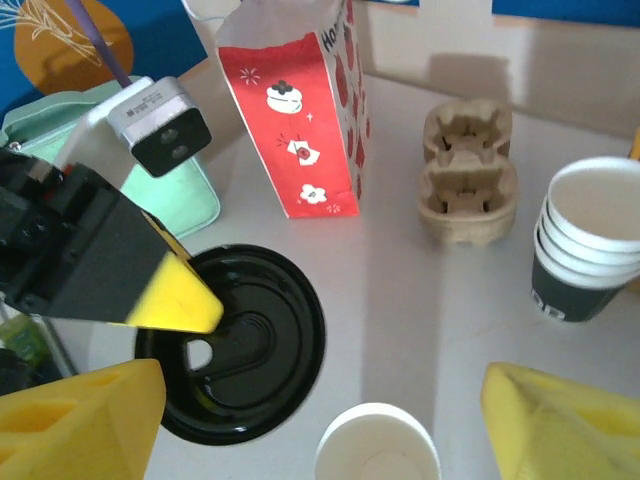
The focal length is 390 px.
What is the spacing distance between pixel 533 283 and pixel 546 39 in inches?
14.39

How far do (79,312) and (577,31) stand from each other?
0.630 meters

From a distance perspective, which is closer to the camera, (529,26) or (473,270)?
(473,270)

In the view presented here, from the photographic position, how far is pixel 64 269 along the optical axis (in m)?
0.170

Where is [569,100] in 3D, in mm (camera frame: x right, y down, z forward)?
(368, -204, 569)

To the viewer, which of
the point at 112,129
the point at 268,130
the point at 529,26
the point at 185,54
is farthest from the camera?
the point at 185,54

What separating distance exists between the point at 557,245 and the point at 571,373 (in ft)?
0.464

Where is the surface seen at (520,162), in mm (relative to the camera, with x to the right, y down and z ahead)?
(283, -108, 546)

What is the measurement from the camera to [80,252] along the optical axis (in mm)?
169

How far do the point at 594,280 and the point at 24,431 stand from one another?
1.200 ft

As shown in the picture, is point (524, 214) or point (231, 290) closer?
point (231, 290)

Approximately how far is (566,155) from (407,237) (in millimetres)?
250

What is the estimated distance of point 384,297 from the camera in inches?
18.43

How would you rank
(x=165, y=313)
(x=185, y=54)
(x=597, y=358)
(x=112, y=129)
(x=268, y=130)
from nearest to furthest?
(x=165, y=313) → (x=112, y=129) → (x=597, y=358) → (x=268, y=130) → (x=185, y=54)

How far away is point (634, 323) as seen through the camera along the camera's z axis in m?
0.380

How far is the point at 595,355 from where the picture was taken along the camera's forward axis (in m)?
0.372

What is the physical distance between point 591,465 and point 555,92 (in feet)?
2.145

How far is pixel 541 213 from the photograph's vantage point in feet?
1.072

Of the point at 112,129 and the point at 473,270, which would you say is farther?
the point at 473,270

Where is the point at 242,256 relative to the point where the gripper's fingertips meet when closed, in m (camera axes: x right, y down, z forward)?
(-0.038, -0.026, 0.095)

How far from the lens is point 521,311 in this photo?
416mm

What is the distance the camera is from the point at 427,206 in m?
0.450

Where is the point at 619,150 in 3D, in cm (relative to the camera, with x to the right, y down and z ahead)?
(39.9, -11.9, 51.5)

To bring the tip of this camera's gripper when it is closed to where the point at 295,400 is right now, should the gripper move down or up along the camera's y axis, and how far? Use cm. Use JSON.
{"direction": "down", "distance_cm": 3.4}

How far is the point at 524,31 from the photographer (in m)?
0.550

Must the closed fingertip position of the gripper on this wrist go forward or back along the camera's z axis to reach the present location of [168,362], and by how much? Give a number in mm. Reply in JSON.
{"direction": "forward", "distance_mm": 85}

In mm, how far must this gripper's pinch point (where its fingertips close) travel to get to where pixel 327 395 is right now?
345
